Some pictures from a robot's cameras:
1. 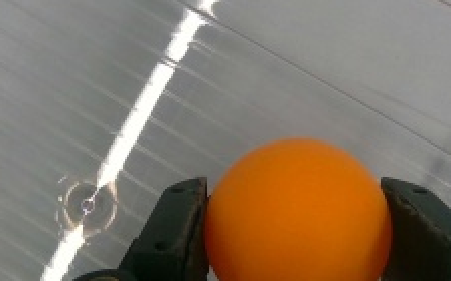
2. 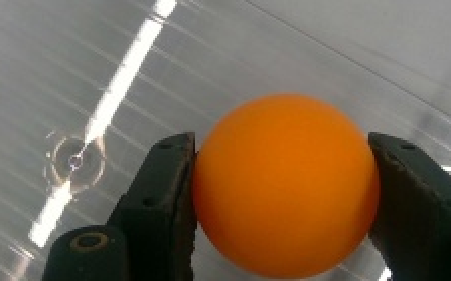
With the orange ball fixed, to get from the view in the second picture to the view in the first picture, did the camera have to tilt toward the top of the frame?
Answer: Yes.
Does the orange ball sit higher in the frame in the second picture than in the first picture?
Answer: Yes.
